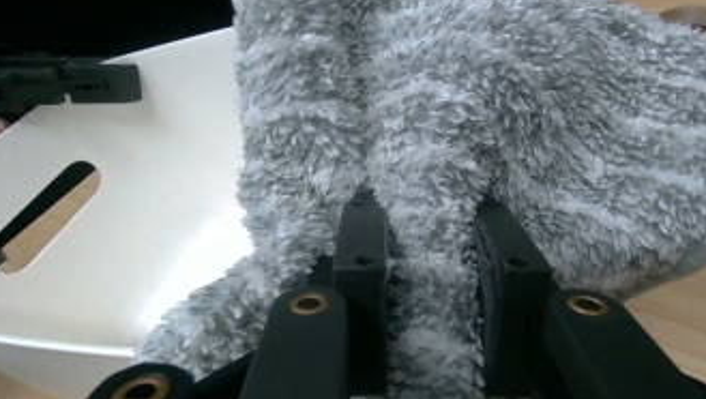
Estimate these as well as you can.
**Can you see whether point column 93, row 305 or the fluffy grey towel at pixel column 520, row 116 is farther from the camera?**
point column 93, row 305

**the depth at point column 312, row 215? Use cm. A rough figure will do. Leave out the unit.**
10

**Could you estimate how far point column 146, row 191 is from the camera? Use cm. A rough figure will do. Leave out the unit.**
34

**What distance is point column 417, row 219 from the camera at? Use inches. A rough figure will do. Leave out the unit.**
4

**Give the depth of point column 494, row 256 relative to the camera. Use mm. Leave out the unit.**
79

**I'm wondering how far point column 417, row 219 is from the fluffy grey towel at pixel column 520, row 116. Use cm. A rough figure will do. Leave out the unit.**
4

